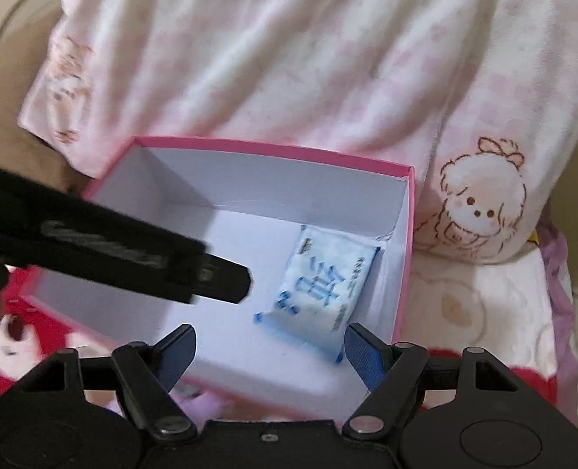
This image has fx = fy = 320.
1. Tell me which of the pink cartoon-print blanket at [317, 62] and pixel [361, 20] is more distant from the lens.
the pink cartoon-print blanket at [317, 62]
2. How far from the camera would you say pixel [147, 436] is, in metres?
about 0.050 metres
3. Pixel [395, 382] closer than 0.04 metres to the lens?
no
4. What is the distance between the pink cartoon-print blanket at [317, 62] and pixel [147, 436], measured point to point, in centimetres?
about 28.2 centimetres
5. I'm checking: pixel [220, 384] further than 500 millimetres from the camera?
no
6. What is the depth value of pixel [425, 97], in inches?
about 9.3 inches
